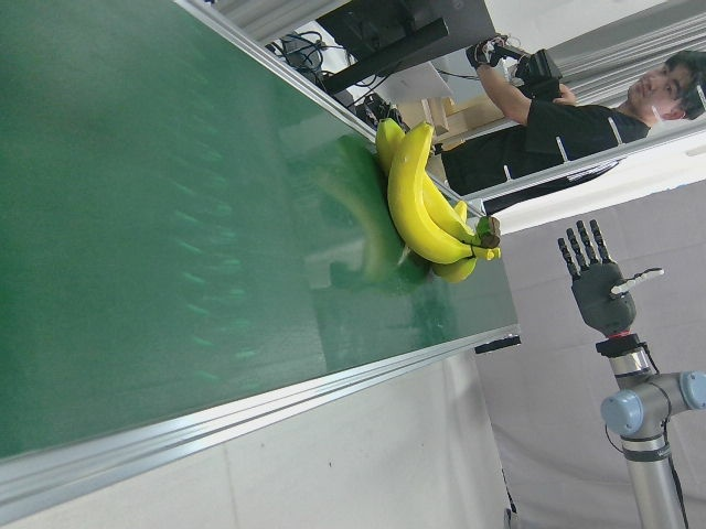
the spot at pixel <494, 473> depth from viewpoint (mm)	1476
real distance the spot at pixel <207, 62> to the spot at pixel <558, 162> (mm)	1521
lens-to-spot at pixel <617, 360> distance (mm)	1082
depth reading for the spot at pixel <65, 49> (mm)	235
